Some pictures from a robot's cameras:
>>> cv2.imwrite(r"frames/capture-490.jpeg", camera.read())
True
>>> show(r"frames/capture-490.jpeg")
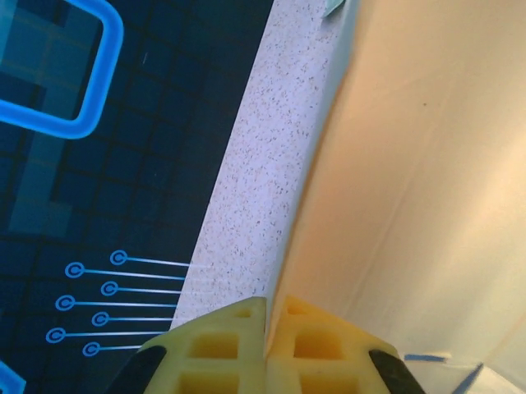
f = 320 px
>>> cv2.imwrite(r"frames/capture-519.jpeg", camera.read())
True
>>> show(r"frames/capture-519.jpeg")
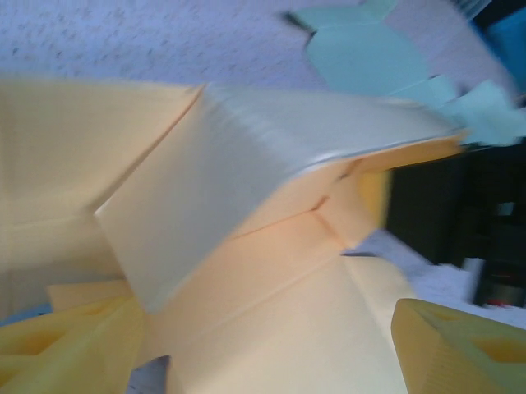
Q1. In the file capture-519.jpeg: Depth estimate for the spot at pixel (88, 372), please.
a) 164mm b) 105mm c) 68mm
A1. c) 68mm

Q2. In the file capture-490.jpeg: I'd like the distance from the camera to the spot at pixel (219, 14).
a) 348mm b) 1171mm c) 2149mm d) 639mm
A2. a) 348mm

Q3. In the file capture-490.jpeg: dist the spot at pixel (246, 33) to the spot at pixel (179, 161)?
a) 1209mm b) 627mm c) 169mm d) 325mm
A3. c) 169mm

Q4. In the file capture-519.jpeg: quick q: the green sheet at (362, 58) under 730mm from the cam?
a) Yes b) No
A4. a) Yes

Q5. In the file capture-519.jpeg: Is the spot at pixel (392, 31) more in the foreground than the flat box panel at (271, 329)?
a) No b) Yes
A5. a) No

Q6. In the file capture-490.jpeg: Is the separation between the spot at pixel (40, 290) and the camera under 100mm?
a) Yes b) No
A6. b) No

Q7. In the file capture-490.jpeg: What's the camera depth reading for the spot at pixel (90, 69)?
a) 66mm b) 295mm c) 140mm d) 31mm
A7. b) 295mm

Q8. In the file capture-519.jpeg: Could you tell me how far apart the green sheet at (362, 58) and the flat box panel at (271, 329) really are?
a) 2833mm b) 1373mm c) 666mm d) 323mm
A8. d) 323mm

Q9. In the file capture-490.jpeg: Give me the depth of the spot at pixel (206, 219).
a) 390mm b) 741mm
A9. a) 390mm

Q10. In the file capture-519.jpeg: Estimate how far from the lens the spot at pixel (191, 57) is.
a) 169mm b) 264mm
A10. b) 264mm

